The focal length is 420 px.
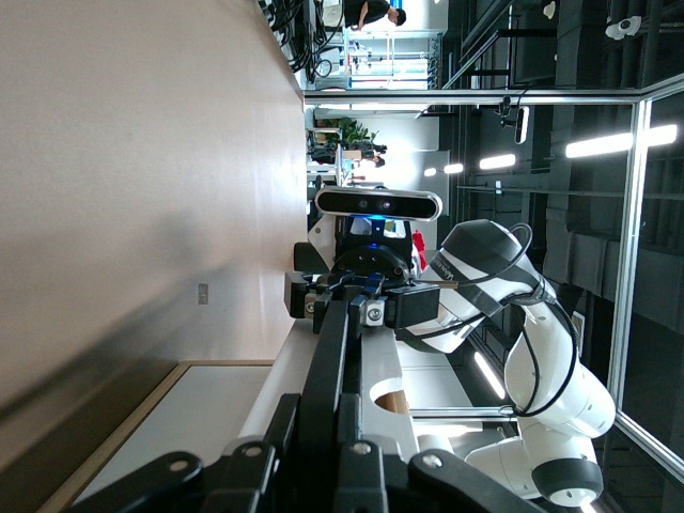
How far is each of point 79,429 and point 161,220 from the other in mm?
178

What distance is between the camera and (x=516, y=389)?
64.4 centimetres

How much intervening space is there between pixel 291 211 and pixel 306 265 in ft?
0.521

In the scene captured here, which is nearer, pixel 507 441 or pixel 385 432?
pixel 385 432

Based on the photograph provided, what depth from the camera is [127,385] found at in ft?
1.002

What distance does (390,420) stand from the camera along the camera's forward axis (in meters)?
0.181

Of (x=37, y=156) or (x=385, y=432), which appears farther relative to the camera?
(x=37, y=156)

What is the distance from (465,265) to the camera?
49.3 cm

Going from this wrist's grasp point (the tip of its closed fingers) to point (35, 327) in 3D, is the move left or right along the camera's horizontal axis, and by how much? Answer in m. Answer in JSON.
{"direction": "left", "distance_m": 0.154}

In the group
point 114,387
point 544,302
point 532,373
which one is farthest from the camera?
point 532,373

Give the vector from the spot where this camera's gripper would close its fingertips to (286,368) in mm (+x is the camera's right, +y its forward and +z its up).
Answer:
(-20, 48, 7)

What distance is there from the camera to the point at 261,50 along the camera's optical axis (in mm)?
772

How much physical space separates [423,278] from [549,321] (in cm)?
20.2

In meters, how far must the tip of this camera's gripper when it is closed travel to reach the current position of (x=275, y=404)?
0.027

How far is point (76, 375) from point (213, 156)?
0.319 m

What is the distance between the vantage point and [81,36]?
0.844ft

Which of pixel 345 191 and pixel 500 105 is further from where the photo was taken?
pixel 500 105

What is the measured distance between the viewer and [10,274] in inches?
7.94

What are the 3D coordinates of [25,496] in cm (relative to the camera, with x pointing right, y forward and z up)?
(-16.3, 21.0, -12.0)

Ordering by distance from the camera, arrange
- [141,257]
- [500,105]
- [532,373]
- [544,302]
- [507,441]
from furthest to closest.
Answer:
[500,105] → [507,441] → [532,373] → [544,302] → [141,257]

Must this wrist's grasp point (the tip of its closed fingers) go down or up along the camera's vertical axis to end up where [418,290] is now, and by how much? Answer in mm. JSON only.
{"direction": "up", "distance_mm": 42}

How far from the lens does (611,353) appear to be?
1.534m

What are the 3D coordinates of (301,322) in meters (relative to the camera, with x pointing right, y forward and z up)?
(-0.029, 0.280, -0.041)

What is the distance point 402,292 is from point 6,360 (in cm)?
22.0

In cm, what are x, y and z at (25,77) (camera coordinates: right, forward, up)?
(-16.6, 21.3, 9.5)

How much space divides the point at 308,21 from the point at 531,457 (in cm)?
112.5

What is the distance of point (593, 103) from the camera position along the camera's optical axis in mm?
1404
